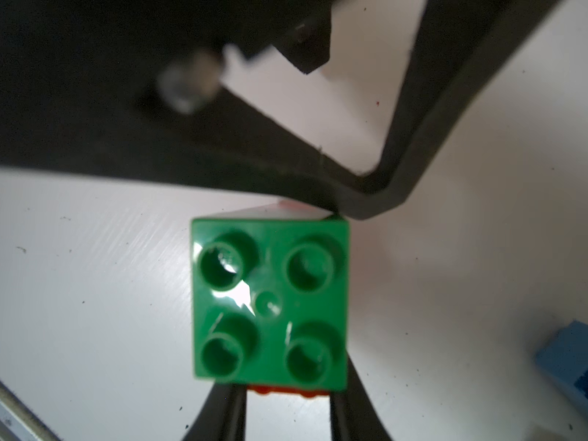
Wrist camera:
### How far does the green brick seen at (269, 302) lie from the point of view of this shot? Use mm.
58

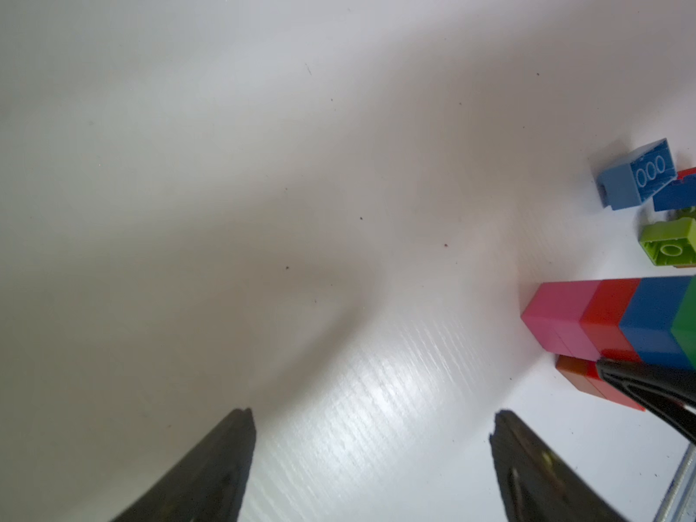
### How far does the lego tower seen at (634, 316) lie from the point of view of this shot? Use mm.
128

